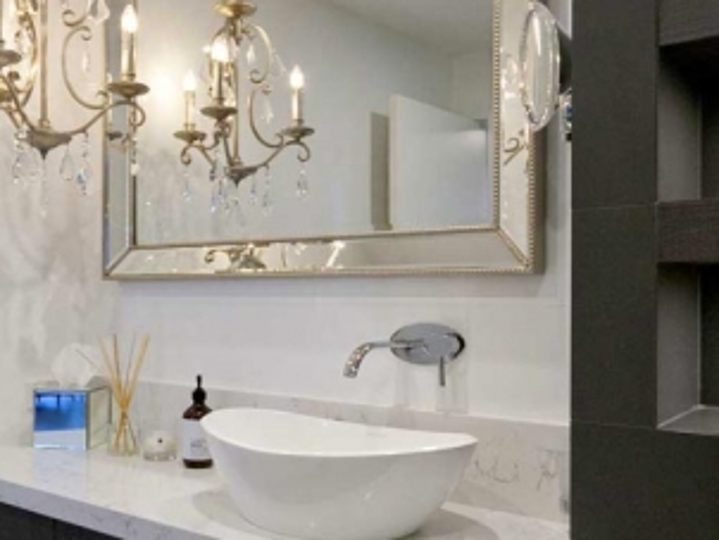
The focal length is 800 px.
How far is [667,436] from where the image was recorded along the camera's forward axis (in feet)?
3.94

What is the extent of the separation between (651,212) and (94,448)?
153cm

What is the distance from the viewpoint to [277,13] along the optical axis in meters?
1.93

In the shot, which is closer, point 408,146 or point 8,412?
point 408,146

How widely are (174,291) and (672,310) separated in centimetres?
130

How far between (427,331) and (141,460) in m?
0.81

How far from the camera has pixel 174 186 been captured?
2.11 m

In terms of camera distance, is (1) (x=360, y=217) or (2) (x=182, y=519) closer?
(2) (x=182, y=519)

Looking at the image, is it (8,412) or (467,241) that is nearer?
(467,241)

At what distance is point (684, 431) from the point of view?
1199 millimetres

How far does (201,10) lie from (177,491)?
1.22 metres

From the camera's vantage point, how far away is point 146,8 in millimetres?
2180

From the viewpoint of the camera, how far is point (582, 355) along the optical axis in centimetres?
128

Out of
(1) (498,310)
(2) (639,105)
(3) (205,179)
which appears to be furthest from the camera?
(3) (205,179)

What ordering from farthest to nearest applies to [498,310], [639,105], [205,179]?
[205,179] → [498,310] → [639,105]

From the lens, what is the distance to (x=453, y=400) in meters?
1.64

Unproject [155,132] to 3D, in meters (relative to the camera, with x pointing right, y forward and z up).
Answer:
(-0.56, 2.15, 0.38)

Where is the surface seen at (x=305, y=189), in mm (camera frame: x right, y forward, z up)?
(-131, 1875, 192)

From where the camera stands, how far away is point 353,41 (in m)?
1.81

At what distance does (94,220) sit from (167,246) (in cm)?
36

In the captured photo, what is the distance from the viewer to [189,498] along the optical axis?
1.59 meters

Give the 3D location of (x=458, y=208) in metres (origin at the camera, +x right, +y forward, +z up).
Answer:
(0.19, 1.63, 0.13)

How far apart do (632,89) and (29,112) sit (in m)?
1.63
